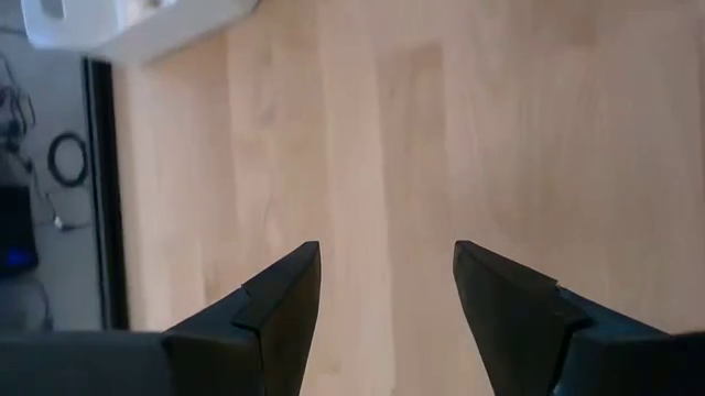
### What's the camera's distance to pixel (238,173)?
31.8 cm

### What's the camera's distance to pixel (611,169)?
21.2 cm

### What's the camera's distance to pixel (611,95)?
21.1 cm

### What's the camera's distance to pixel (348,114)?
27.6 cm

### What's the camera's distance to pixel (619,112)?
21.0 cm

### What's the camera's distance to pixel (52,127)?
178.0 cm

